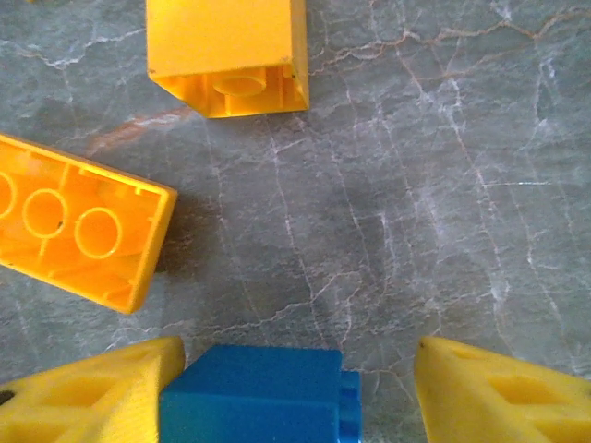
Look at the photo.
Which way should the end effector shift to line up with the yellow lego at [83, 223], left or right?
Left
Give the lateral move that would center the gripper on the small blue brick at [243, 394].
0.5 inches to the left
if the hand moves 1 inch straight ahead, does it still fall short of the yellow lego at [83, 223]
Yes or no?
No
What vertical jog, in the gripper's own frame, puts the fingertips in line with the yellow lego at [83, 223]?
1.2 inches up
